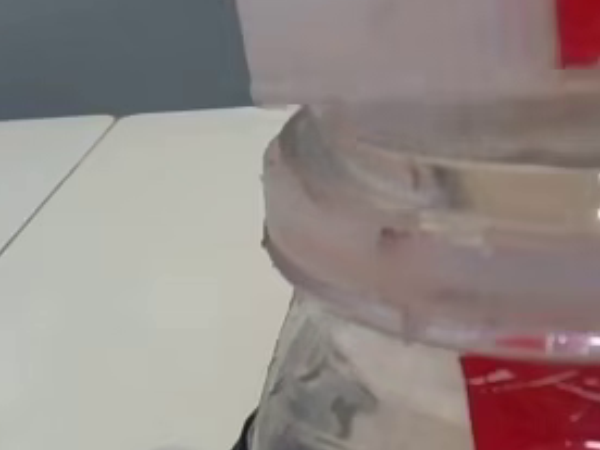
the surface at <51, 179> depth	55.4cm
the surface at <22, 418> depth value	32.8cm
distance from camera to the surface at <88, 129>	62.8cm
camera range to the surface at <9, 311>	41.2cm
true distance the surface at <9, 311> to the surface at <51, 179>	15.7cm
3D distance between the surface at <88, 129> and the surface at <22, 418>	33.2cm
